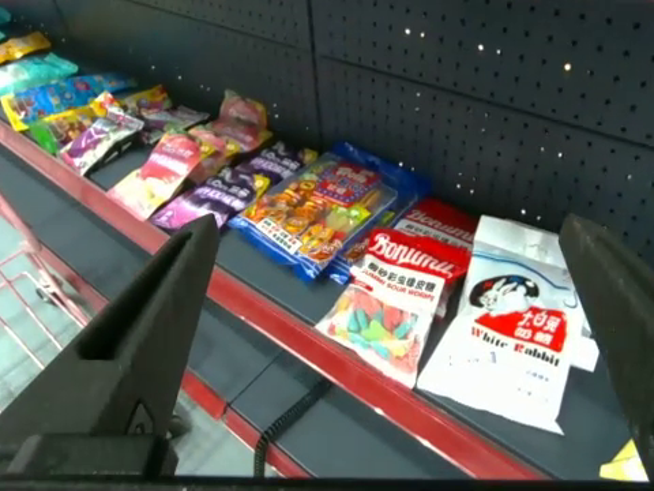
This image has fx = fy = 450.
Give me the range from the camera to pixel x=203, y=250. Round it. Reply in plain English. I'd estimate 0.12 meters.
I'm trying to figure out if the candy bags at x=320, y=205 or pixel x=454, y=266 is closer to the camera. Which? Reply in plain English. Pixel x=454, y=266 is closer.
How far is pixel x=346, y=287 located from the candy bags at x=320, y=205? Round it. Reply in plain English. Roughly 0.13 meters.
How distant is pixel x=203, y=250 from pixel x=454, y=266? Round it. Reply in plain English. approx 0.42 meters
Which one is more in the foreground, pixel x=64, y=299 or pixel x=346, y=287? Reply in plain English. It's pixel x=346, y=287.
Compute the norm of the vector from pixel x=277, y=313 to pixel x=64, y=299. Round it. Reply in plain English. My estimate is 0.79 meters.
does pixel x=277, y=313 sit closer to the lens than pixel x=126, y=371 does No.
